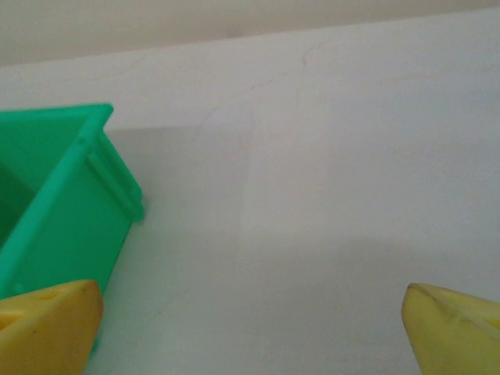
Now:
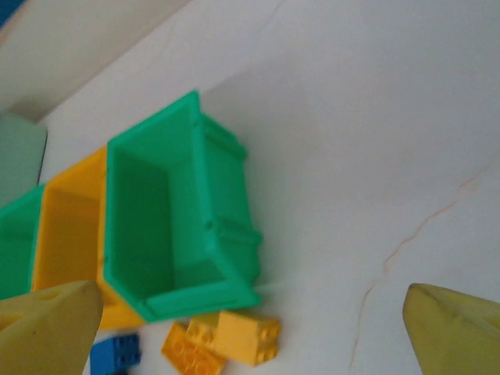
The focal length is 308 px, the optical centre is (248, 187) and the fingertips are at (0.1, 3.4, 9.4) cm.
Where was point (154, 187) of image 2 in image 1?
out of view
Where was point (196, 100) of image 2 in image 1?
[103, 116]
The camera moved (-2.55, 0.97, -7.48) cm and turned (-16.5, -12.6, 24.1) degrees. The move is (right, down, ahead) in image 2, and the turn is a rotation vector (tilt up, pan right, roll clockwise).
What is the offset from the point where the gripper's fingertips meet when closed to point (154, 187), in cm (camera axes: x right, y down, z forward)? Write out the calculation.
Same point in image 1: out of view, so can't triangulate
Estimated depth ≈ 33.9 cm
Right of the camera = (x − centre x) × depth / focal length = (154 − 248) × 33.9 / 308 = -10.3 cm
Down from the camera = (y − centre y) × depth / focal length = (187 − 187) × 33.9 / 308 = 0.0 cm
From the fingertips = (right, down, depth) − fingertips = (-10.3, 0.0, 33.9) − (0.1, 3.4, 9.4) = (-10.4, -3.4, 24.5) cm
If I closed now, would that point be between the fingertips? no
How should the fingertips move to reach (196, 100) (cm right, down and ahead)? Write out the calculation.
Same point in image 1: (103, 116)
Lens distortion: small
With the camera's turn undone = (103, 116) rotated by (16.5, 12.6, -24.1) degrees = (136, 81)
Shift in x = 136 − 196 = -60 px
Pixels from centre = 136 − 248 = -112 px
Depth = (focal length × move right − pixels from centre × move ahead) / shift = (308 × (-2.55) − (-112) × (-7.48)) / (-60) = (-785.4 − 837.76) / (-60) = -1623.16 / (-60) = 27.1 cm
Right of the camera = (x − centre x) × depth / focal length = (196 − 248) × 27.1 / 308 = -4.6 cm
Down from the camera = (y − centre y) × depth / focal length = (100 − 187) × 27.1 / 308 = -7.7 cm
From the fingertips = (right, down, depth) − fingertips = (-4.6, -7.7, 27.1) − (0.1, 3.4, 9.4) = (-4.7, -11.1, 17.7) cm
If I closed now, would that point be between the fingertips? no
